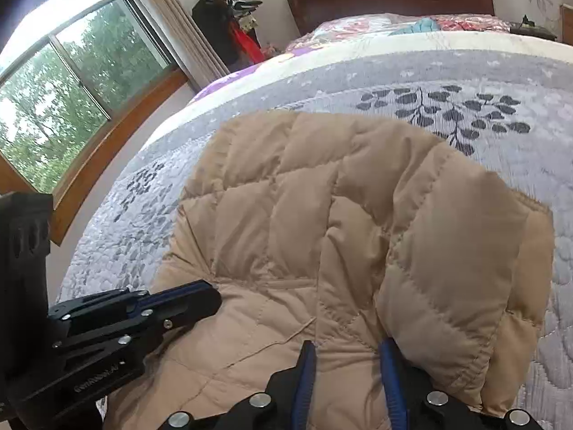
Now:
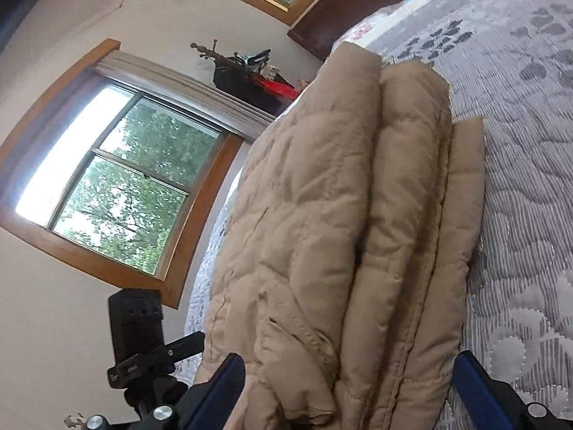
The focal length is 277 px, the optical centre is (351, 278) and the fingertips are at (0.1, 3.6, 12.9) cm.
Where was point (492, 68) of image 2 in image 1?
[549, 196]
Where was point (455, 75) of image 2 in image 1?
[505, 172]
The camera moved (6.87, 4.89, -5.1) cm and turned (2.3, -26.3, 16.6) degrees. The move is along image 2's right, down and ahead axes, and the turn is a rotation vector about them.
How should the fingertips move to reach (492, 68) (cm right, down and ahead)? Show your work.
Same point in image 1: (549, 196)
Lens distortion: noticeable, but triangulation still works here
Without the rotation = (549, 196) rotated by (-2.3, 26.3, -16.6) degrees = (788, 48)
Shift in x = 788 − 492 = 296 px
Pixels from centre = 788 − 351 = 437 px
Depth = (focal length × move right − pixels from centre × move ahead) ÷ shift = (277 × 6.87 − 437 × (-5.1)) ÷ 296 = (1902.99 − (-2228.7)) ÷ 296 = 4131.69 ÷ 296 = 14.0 cm
Right of the camera ≈ 10.5 cm
Down from the camera ≈ -15.6 cm
From the fingertips = (right, down, depth) − fingertips = (10.5, -15.6, 14.0) − (0.1, 3.6, 12.9) = (10.4, -19.2, 1.1) cm
Would closing now pinch that exact spot? no
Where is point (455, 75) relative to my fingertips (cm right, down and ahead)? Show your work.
Same point in image 1: (505, 172)
Lens distortion: noticeable, but triangulation still works here
Without the rotation = (505, 172) rotated by (-2.3, 26.3, -16.6) degrees = (676, 59)
Shift in x = 676 − 455 = 221 px
Pixels from centre = 676 − 351 = 325 px
Depth = (focal length × move right − pixels from centre × move ahead) ÷ shift = (277 × 6.87 − 325 × (-5.1)) ÷ 221 = (1902.99 − (-1657.5)) ÷ 221 = 3560.49 ÷ 221 = 16.1 cm
Right of the camera ≈ 8.1 cm
Down from the camera ≈ -15.8 cm
From the fingertips = (right, down, depth) − fingertips = (8.1, -15.8, 16.1) − (0.1, 3.6, 12.9) = (8.0, -19.4, 3.2) cm
Would closing now pinch that exact spot? no
